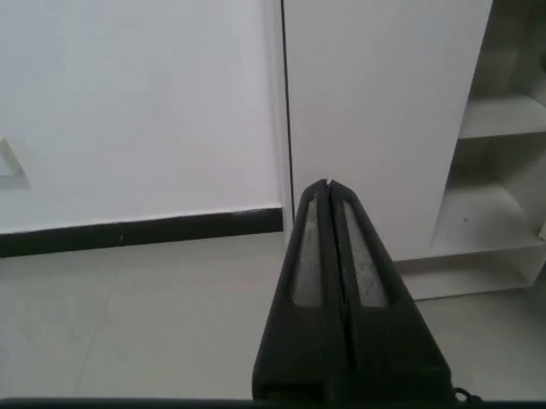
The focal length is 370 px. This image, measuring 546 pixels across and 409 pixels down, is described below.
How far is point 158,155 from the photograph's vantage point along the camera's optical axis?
25.44 inches

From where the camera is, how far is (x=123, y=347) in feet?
1.939

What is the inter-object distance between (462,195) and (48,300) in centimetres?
73.6

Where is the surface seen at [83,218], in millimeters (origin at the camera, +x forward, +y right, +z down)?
(701, -346, 26)

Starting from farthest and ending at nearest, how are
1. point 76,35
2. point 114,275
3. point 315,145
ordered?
point 114,275 > point 76,35 > point 315,145

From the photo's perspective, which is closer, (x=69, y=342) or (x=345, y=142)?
(x=345, y=142)

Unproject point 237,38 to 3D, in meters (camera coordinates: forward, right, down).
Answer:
(0.552, -0.052, -0.246)

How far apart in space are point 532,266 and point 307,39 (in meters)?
0.545

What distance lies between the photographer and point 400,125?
415 millimetres

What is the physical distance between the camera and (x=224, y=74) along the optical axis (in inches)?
22.80

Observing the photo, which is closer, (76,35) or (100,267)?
(76,35)

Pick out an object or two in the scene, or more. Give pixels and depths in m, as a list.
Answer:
- floor (106, 330): 0.616 m

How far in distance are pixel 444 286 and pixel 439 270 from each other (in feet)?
0.099

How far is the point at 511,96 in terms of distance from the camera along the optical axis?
55.6 centimetres

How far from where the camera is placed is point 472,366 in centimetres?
53.5

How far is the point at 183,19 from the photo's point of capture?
1.763 feet

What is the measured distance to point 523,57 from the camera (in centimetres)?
54.9

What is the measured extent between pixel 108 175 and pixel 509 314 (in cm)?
72.5
